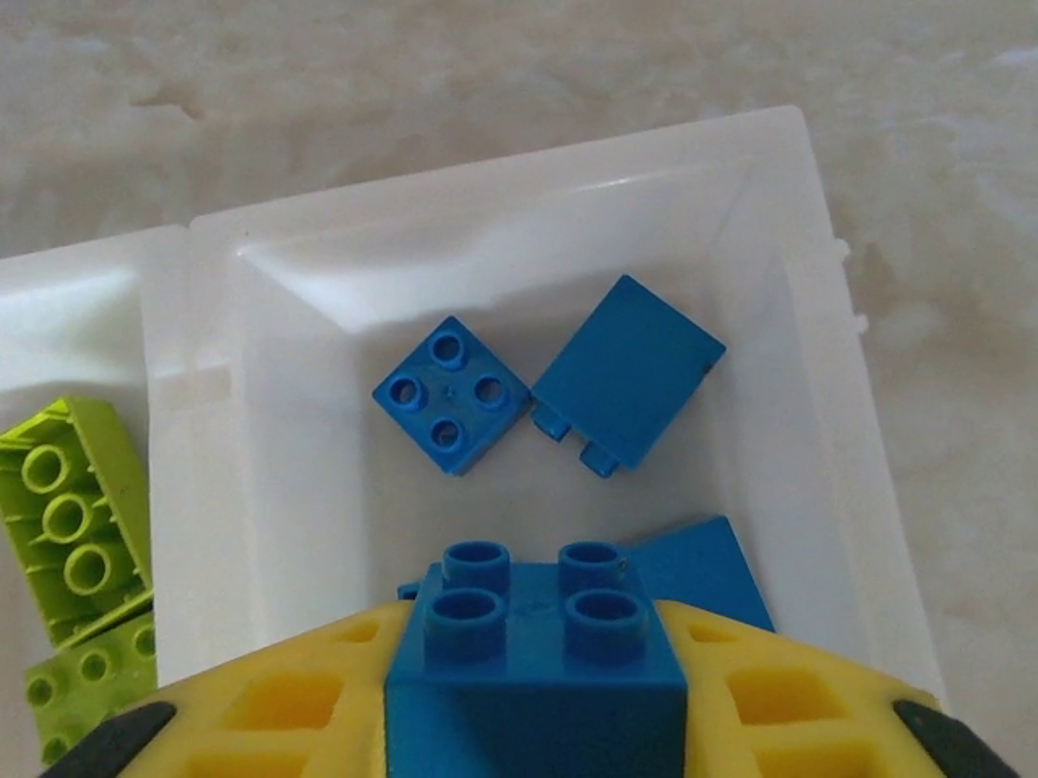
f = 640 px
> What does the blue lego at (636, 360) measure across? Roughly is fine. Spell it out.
Three centimetres
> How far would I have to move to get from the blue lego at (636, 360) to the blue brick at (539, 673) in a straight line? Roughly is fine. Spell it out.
Ten centimetres
